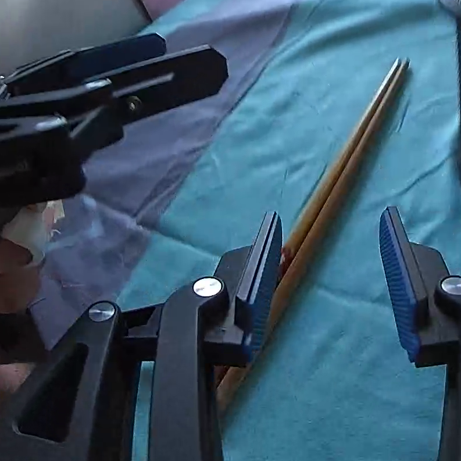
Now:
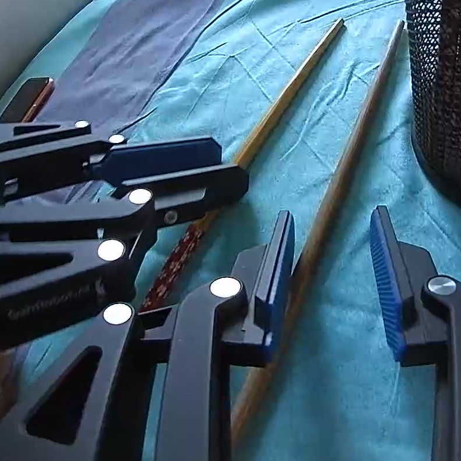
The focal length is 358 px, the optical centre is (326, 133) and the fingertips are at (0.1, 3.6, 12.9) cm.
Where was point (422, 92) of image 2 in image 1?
out of view
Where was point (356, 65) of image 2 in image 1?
[410, 102]
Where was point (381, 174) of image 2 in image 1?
[431, 196]
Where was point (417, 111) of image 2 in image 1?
out of view
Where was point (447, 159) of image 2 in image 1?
out of view
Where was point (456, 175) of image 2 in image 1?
out of view
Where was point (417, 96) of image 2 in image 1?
out of view
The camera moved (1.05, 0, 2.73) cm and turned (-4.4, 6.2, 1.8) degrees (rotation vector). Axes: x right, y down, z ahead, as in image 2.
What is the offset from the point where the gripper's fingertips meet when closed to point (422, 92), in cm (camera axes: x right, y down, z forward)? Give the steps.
In image 1: out of view, so can't triangulate
Depth ≈ 12.1 cm
Right of the camera = (x - centre x) × depth / focal length = (422 - 326) × 12.1 / 358 = 3.2 cm
Down from the camera = (y - centre y) × depth / focal length = (92 - 133) × 12.1 / 358 = -1.4 cm
Offset = (right, down, depth) - fingertips = (3.2, -1.4, 12.1) - (0.1, 3.6, 12.9) = (3.1, -5.0, -0.8) cm
Would the fingertips close on that exact spot? no
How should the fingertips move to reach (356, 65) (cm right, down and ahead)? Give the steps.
In image 1: (410, 102)
Lens distortion: too large to triangulate
Depth ≈ 18.7 cm
Right of the camera = (x - centre x) × depth / focal length = (356 - 326) × 18.7 / 358 = 1.6 cm
Down from the camera = (y - centre y) × depth / focal length = (65 - 133) × 18.7 / 358 = -3.6 cm
Offset = (right, down, depth) - fingertips = (1.6, -3.6, 18.7) - (0.1, 3.6, 12.9) = (1.5, -7.2, 5.8) cm
Would the fingertips close on that exact spot? no
